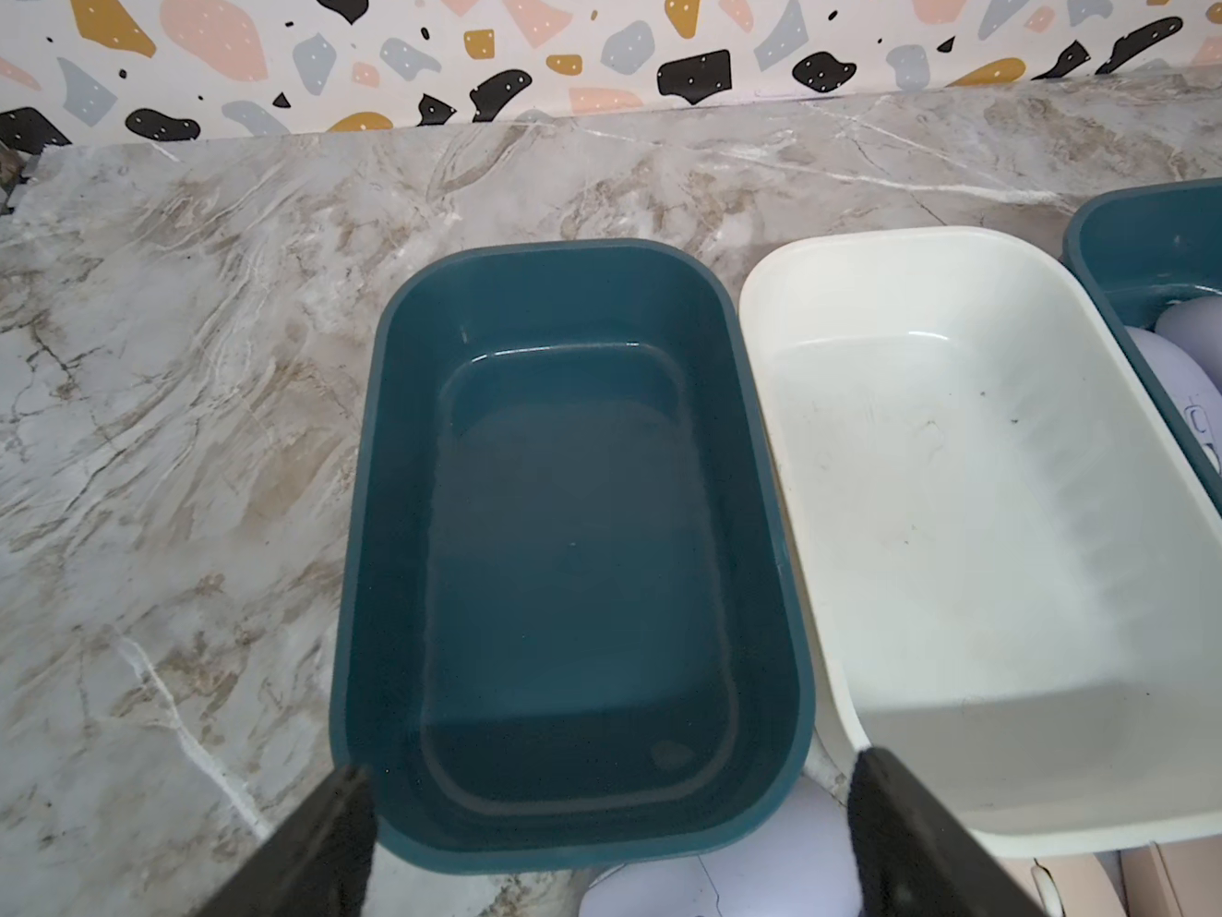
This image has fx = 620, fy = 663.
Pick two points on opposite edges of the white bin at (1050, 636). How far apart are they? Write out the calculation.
True span ≈ 24.5 cm
Edges: (976, 228), (1091, 851)
Apparent span = √((1091 − 976)² + (851 − 228)²) = 634 px
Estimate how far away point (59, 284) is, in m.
0.38
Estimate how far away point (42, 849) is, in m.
0.25
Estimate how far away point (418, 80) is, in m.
0.45
